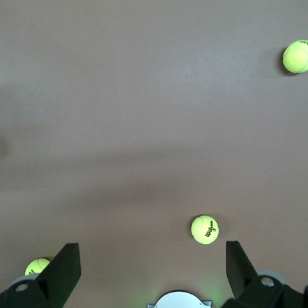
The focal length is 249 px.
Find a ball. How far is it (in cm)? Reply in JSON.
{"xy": [204, 229], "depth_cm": 60.0}
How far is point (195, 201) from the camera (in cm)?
64.6
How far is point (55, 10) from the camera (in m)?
0.563
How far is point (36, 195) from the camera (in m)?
0.658
